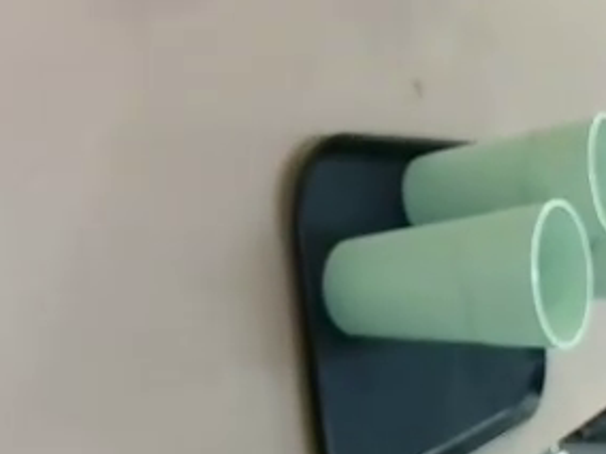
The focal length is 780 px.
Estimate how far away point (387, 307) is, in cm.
48.7
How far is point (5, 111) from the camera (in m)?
0.333
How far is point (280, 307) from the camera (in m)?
0.484
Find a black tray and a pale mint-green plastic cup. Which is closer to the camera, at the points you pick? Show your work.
Black tray: pixel (400, 406), depth ~ 58.5 cm
Pale mint-green plastic cup: pixel (496, 278), depth ~ 43.2 cm
Depths: 43.2 < 58.5
Answer: pale mint-green plastic cup
